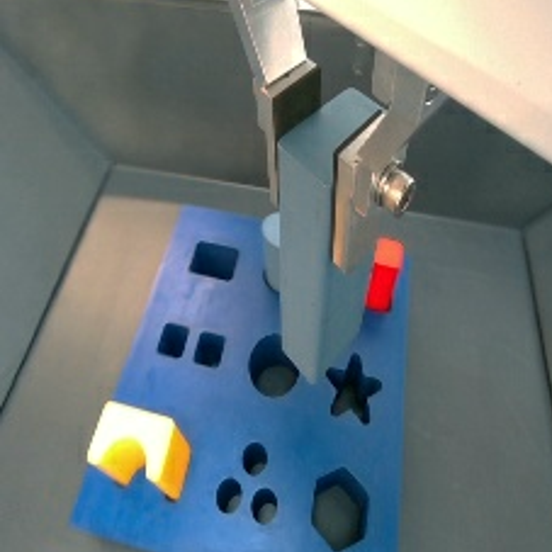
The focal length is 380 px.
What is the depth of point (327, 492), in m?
0.319
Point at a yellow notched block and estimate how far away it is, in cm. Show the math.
Position in the image: (127, 438)
Edge pixels: (93, 436), (188, 463)
Size in pixels = sqrt((188 - 93)^2 + (463 - 436)^2) = 99 px
Physical size ≈ 6.5 cm
Depth = focal length * physical size / size in pixels = 380 * 6.5 / 99 = 24.9 cm
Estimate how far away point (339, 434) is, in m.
0.292
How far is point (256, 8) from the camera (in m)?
0.113
